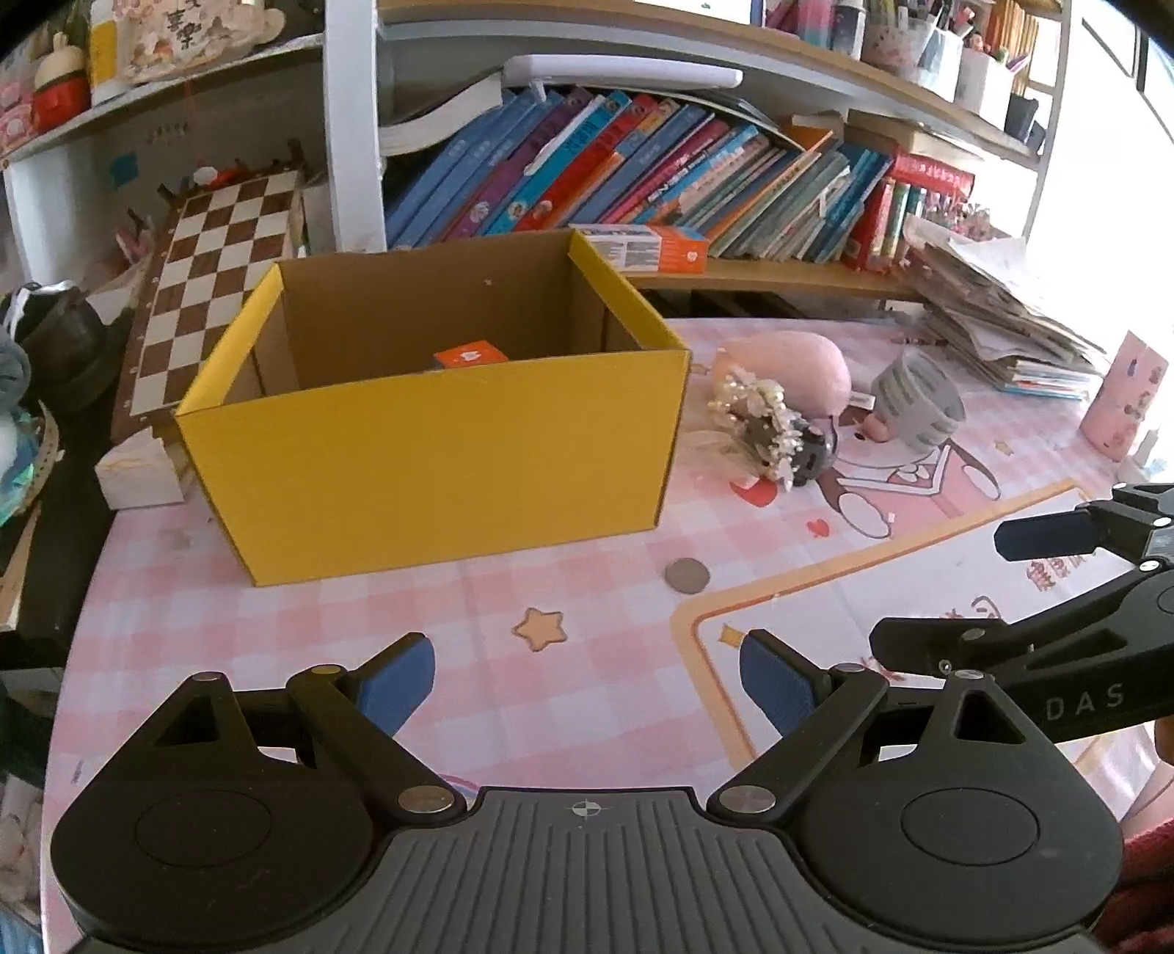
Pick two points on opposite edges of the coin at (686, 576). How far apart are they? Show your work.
Actual size ≈ 2.7 cm
Endpoints: (662, 576), (710, 576)
Size in pixels = 710 - 662 = 48 px
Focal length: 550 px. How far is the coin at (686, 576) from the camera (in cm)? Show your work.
Distance from the camera = focal length · actual size / size in pixels = 550 · 2.7 / 48 = 30.9 cm
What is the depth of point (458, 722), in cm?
22.9
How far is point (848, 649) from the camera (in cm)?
26.8
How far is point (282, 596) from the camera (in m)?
0.267
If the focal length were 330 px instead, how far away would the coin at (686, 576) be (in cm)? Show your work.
Distance from the camera = focal length · actual size / size in pixels = 330 · 2.7 / 48 = 18.6 cm
